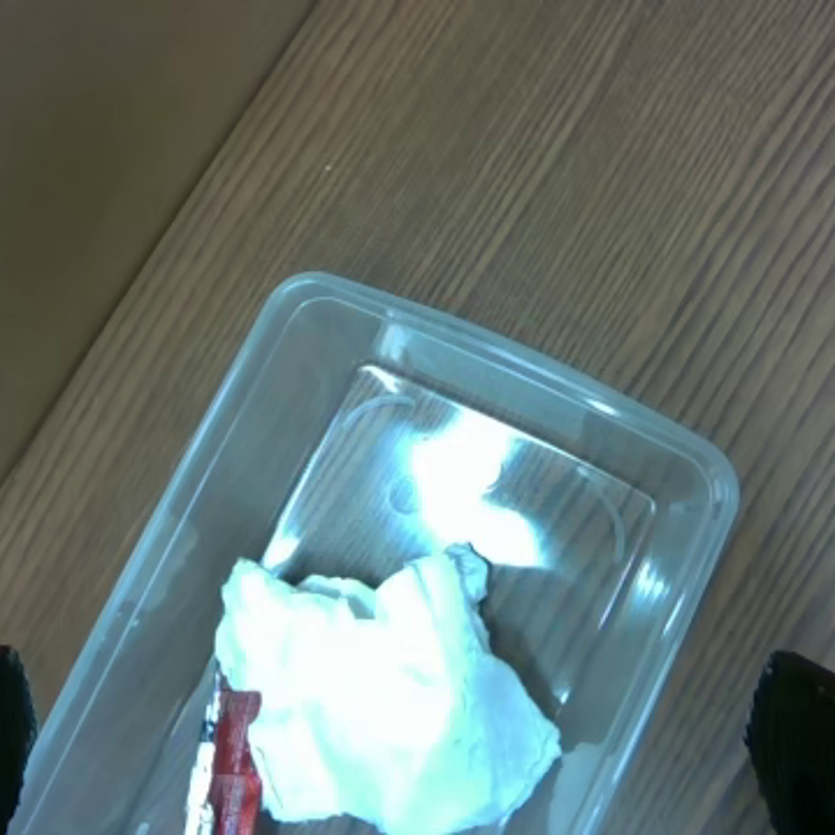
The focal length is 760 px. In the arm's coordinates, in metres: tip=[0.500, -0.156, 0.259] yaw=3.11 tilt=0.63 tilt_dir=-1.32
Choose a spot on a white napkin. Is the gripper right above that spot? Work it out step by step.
White napkin: pixel (402, 731)
Where the gripper would land: (501, 588)
Offset right in the image ~ -0.040 m
Offset up in the image ~ -0.057 m
Image right, in the arm's axes = (cos(yaw), sin(yaw)) = (cos(3.11), sin(3.11)) = (-1.000, 0.032)
Image up, in the arm's axes = (-sin(yaw), cos(yaw)) = (-0.032, -1.000)
Move = offset right * image right + offset up * image up = -0.040 * (-1.000, 0.032) + (-0.057) * (-0.032, -1.000) = (0.042, 0.056) m
Target = tip + move = (0.500, -0.156) + (0.042, 0.056) = (0.542, -0.100) m
Distance to move = sqrt(0.042**2 + 0.056**2) = 0.070 m
Lined up (within 0.02 m)? 0.070 >= 0.02, so no
